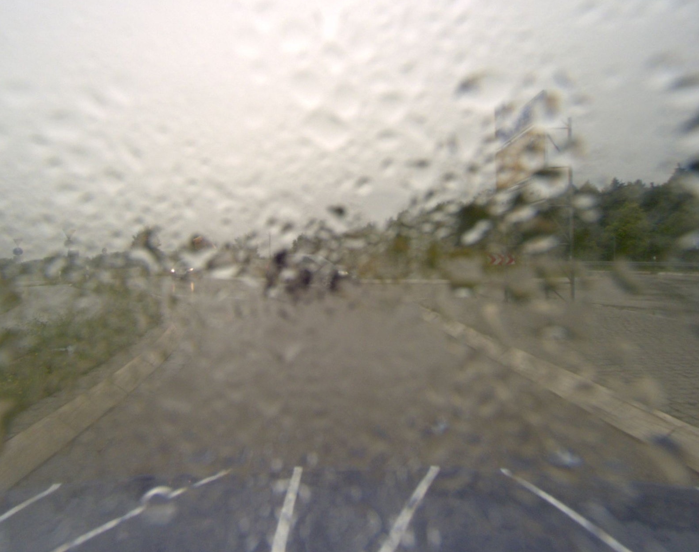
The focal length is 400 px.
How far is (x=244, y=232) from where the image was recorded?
53621 millimetres

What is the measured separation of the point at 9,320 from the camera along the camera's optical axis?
8.72m

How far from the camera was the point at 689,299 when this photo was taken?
33.9m

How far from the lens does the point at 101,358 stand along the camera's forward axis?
18.7 ft

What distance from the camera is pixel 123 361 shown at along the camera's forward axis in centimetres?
569

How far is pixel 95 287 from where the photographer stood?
1596 cm

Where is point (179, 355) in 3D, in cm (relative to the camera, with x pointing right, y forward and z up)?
(-295, 662, -137)

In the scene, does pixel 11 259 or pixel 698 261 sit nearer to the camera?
pixel 11 259

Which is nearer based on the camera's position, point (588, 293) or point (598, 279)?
point (588, 293)

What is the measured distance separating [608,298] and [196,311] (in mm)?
12660

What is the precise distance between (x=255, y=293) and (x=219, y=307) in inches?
154

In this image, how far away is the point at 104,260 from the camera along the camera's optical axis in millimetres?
38492

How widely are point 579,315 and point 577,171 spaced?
2905 mm

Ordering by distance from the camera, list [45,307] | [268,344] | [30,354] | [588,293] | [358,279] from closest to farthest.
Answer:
1. [30,354]
2. [268,344]
3. [45,307]
4. [588,293]
5. [358,279]

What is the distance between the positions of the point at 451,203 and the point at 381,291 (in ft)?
214

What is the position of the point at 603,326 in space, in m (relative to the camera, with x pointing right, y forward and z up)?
(4.34, 7.73, -0.88)

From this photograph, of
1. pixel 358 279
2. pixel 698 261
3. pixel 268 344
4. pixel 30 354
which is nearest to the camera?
pixel 30 354

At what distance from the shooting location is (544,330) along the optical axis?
7.72 metres

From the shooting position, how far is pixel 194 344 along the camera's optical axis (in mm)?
7478

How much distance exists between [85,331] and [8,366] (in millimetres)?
1075

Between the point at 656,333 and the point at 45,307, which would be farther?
the point at 45,307

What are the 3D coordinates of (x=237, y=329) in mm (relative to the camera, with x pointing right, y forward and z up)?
(-2577, 8821, -1190)

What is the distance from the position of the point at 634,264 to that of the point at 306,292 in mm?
42772
